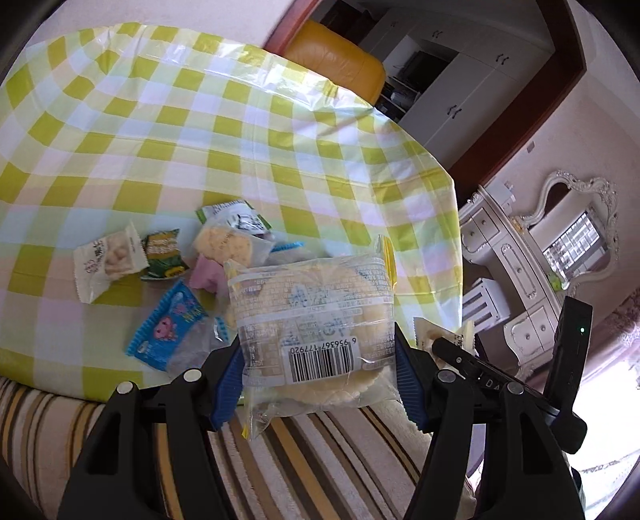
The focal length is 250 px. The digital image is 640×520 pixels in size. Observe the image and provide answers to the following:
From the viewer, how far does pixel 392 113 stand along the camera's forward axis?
2.234 metres

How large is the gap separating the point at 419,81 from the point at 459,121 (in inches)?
49.31

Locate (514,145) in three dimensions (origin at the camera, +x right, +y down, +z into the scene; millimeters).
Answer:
(1249, -783, 1083)

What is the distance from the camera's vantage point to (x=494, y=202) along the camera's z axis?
1.181m

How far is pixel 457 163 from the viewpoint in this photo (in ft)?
4.764

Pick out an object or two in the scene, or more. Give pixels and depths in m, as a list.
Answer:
- striped seat cushion (280, 460): 0.126 m

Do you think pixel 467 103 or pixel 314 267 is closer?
pixel 314 267

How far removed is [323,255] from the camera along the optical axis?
333mm

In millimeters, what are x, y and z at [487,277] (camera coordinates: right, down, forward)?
(1238, 85, 1536)

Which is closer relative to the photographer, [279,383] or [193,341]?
[279,383]

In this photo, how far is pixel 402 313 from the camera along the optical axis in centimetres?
35.2

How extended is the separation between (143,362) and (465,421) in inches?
8.12

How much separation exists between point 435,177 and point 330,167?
225 mm

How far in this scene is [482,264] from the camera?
4.692 ft

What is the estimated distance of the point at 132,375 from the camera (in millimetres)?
135

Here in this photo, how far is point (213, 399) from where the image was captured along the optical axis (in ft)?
0.214

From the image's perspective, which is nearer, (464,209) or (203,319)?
(203,319)

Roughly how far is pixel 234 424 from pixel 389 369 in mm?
125
